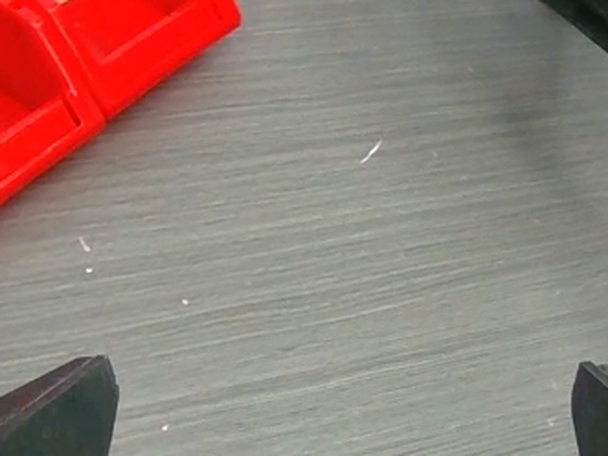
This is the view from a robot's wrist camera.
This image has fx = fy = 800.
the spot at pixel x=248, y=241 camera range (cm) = 46.5
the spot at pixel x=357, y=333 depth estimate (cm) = 43.7
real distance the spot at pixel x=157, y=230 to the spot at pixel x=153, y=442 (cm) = 12.6
